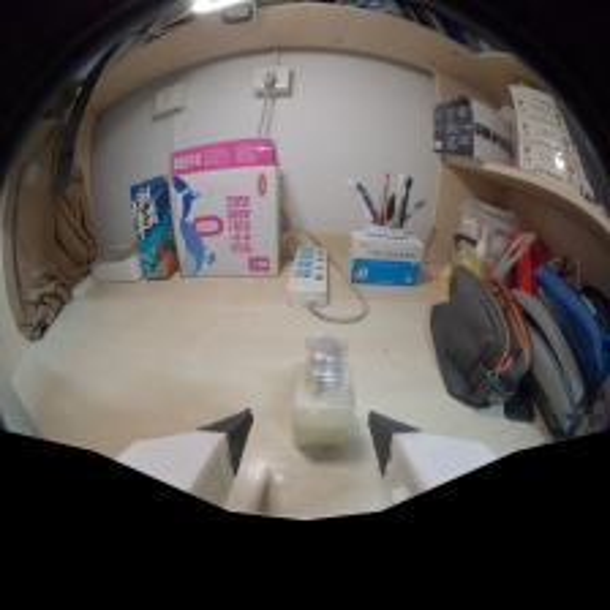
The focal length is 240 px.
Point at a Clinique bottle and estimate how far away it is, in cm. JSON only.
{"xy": [325, 398], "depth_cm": 16.5}
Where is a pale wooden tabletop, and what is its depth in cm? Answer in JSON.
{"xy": [164, 360], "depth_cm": 27.8}
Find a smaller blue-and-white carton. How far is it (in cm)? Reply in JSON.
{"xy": [385, 260], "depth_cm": 44.1}
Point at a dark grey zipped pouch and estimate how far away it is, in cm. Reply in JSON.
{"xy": [469, 341], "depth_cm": 22.6}
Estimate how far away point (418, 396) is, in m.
0.24
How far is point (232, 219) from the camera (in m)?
0.42
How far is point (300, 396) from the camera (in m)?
0.17
